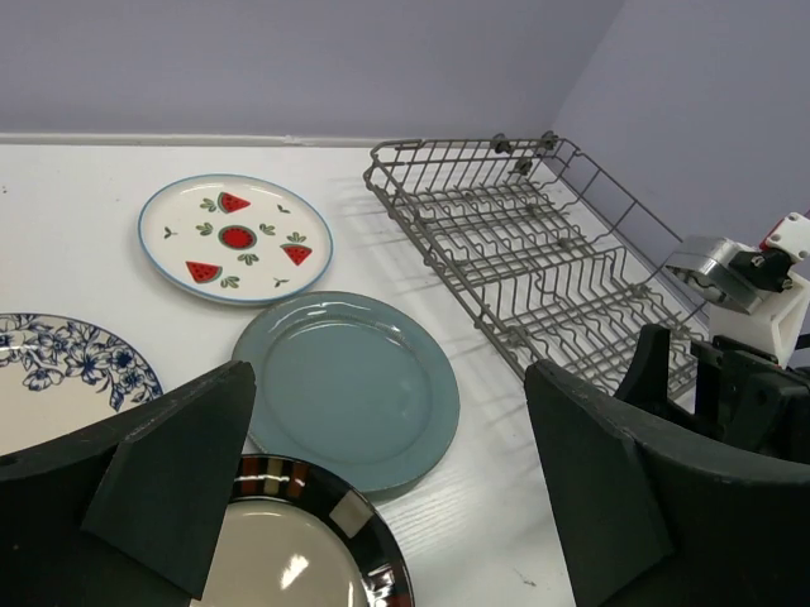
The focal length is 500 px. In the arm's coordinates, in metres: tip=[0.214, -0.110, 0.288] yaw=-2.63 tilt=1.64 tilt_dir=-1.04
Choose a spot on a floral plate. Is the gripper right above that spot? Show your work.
Floral plate: pixel (68, 373)
Going straight down, the gripper lands at: (271, 600)
Error right in the image ≈ -0.189 m
Error up in the image ≈ 0.145 m
Image right, in the arm's axes = (cos(yaw), sin(yaw)) = (cos(-2.63), sin(-2.63)) = (-0.872, -0.490)
Image up, in the arm's axes = (-sin(yaw), cos(yaw)) = (0.490, -0.872)
Move = error right · image right + error up · image up = -0.189 · (-0.872, -0.490) + 0.145 · (0.490, -0.872) = (0.236, -0.034) m
Target = tip + move = (0.214, -0.110) + (0.236, -0.034) = (0.450, -0.144) m
Distance to move = √(0.236² + (-0.034)²) = 0.238 m
Lined up (within 0.02 m)? 0.238 ≥ 0.02, so no
